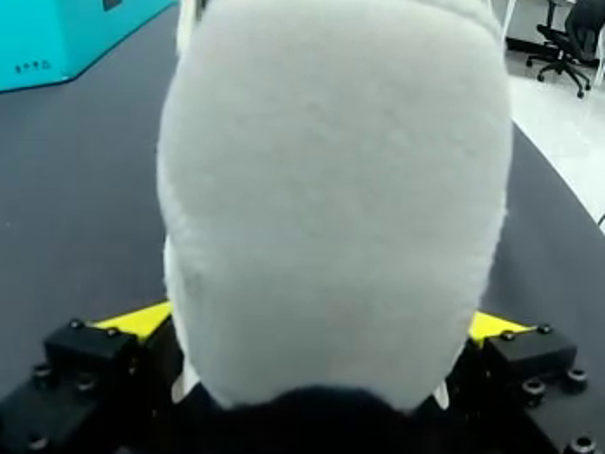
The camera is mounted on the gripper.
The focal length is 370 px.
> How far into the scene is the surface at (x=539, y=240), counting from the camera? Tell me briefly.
The depth is 16.7 centimetres.
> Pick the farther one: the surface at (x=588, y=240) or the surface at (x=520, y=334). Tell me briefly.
the surface at (x=588, y=240)
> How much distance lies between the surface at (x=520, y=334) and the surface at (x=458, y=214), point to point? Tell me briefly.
That's roughly 4.6 centimetres.
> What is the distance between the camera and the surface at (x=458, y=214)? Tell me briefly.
It's 5.2 centimetres away.
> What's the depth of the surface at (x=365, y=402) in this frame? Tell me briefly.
Somewhere near 6.6 centimetres.
